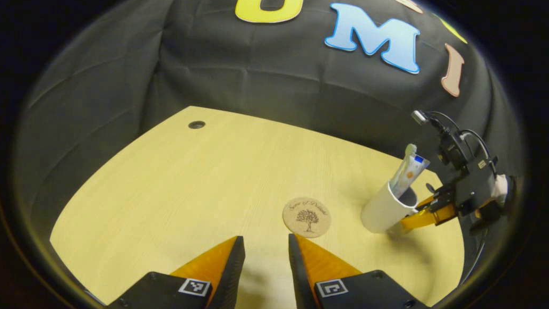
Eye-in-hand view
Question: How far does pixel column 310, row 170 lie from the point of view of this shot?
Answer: 43.9 centimetres

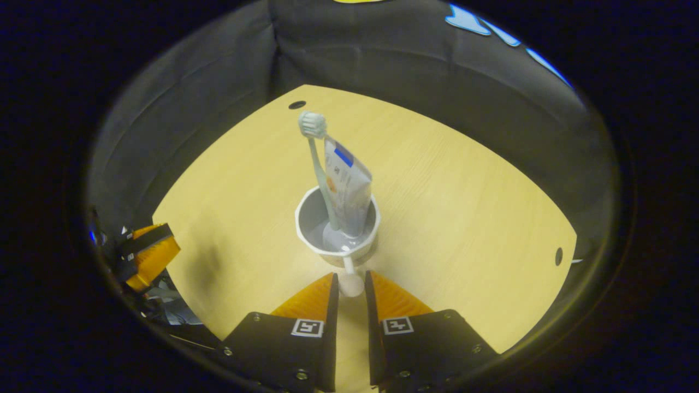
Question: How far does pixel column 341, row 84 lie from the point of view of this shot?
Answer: 55.9 centimetres

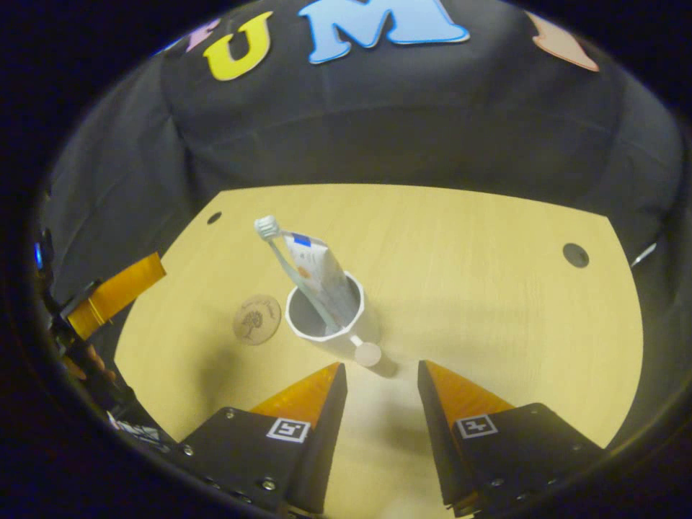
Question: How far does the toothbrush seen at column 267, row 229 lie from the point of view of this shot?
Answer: 18.6 centimetres

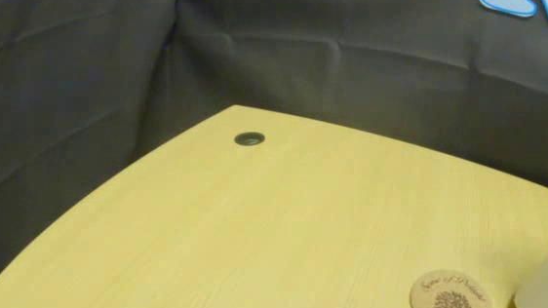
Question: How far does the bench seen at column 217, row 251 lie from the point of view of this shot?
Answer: 34.8 centimetres

